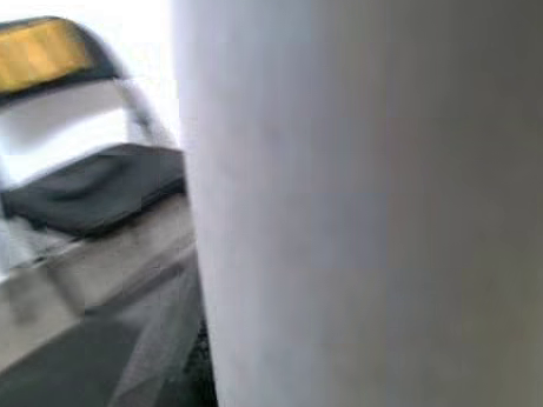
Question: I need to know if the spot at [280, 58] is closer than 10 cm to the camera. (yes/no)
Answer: Yes.

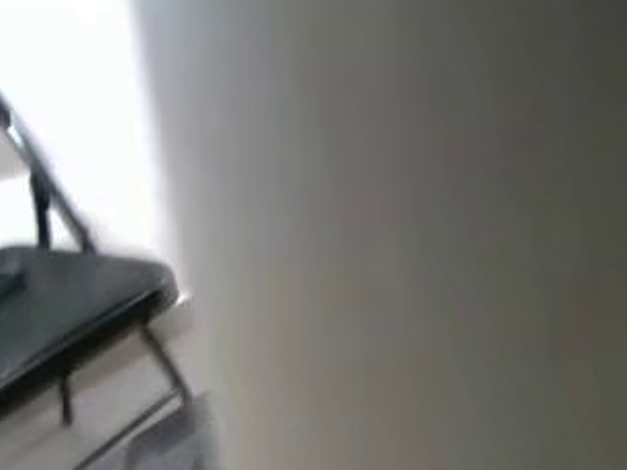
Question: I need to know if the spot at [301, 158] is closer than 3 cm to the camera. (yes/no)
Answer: No.

